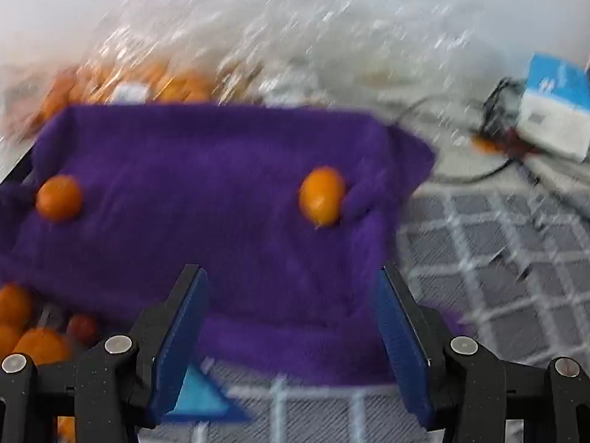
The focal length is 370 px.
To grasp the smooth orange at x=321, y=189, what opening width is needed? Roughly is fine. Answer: Roughly 3 cm.
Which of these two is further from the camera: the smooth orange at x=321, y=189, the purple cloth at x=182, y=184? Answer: The purple cloth, I'd say.
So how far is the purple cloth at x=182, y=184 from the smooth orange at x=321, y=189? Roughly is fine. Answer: Looks like 12 cm.
